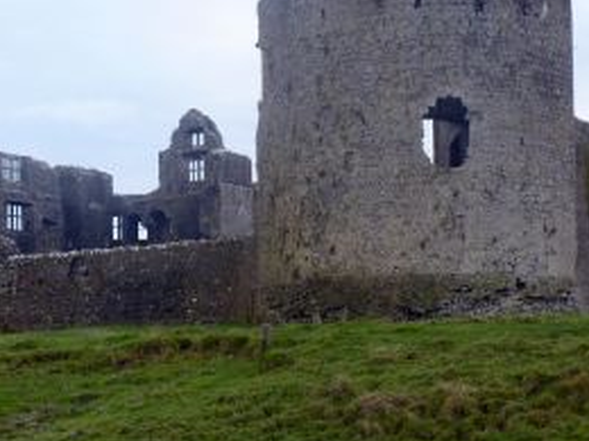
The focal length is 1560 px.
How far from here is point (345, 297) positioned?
111 ft

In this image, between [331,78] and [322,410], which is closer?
[322,410]

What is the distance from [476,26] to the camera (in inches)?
1340

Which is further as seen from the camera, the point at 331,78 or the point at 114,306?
the point at 114,306

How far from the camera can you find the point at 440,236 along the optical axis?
110 feet

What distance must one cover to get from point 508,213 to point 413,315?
10.1 ft

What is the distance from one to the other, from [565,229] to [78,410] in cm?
1255

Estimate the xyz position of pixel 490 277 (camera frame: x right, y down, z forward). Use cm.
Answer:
(420, 122, 3347)

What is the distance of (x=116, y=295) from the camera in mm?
40586

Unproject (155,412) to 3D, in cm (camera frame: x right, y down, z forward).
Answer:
(-240, 332, 2670)

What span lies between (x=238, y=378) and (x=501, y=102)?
968 cm

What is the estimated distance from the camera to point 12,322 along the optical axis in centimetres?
4306

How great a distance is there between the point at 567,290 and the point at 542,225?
161cm

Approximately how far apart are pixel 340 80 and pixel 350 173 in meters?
2.06

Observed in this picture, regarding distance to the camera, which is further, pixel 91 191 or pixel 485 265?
pixel 91 191

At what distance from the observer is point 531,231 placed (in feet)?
112

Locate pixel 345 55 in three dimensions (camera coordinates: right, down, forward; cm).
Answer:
(111, -361, 3417)

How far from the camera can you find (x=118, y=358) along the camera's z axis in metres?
31.0

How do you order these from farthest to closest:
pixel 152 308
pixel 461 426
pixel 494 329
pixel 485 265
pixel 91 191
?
pixel 91 191 > pixel 152 308 > pixel 485 265 > pixel 494 329 > pixel 461 426

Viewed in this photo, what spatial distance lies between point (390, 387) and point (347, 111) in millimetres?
10224

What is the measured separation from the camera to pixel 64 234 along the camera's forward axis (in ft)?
205

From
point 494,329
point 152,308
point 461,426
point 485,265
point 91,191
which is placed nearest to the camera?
point 461,426

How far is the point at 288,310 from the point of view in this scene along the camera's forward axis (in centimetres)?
3481
